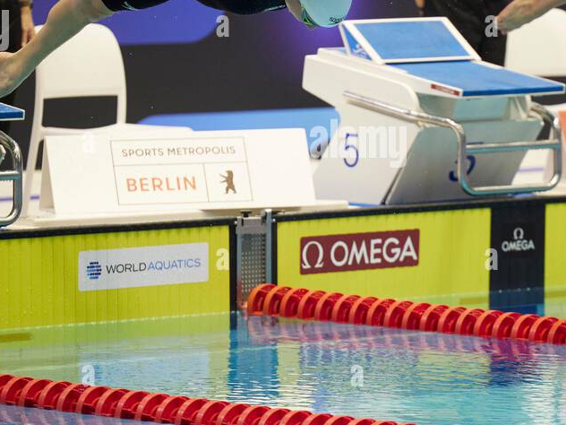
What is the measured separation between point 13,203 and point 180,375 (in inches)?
67.3

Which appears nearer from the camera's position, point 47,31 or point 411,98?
point 47,31

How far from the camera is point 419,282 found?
59.9ft

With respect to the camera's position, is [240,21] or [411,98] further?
[240,21]

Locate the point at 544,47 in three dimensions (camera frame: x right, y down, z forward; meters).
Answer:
(1.49, -0.94, 21.05)

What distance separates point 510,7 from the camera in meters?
16.4

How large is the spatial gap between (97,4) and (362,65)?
4995mm

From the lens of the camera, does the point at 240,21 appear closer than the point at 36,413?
No

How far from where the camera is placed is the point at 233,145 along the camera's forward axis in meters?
17.8

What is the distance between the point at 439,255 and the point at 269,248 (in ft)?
3.53

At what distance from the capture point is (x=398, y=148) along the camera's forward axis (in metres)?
18.1

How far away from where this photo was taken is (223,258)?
17.4 m

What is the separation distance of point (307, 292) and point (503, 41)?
3.55 meters

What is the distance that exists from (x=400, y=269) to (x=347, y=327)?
130 centimetres

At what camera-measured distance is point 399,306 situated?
17012 millimetres

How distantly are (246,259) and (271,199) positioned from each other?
0.32 metres

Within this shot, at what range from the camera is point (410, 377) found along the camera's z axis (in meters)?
14.5

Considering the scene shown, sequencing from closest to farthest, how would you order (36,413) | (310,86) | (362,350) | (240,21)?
(36,413), (362,350), (310,86), (240,21)

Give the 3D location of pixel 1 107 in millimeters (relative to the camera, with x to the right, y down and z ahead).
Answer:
(-1182, -442, 15563)

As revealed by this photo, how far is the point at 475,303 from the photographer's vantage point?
18020 mm

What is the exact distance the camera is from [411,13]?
2454 cm

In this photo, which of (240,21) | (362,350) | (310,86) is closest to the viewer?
(362,350)

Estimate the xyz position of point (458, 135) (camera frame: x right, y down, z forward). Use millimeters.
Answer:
(839, -367, 17719)
